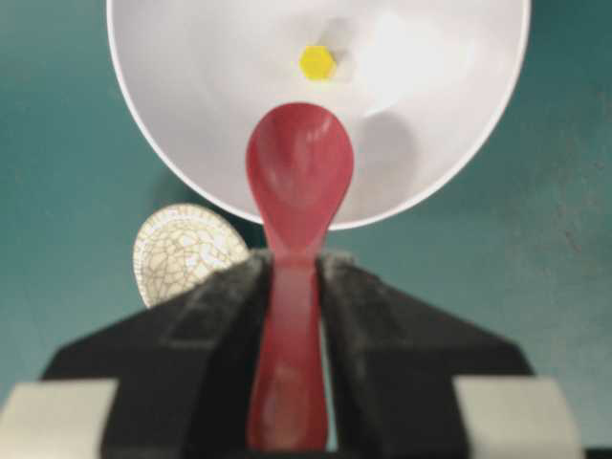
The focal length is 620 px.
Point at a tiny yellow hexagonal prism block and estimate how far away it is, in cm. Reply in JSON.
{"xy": [317, 64], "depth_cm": 24.5}
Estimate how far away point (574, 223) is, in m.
0.270
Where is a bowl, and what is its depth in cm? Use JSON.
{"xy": [422, 85], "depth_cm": 24.3}
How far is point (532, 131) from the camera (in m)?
0.263
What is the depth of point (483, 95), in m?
0.213
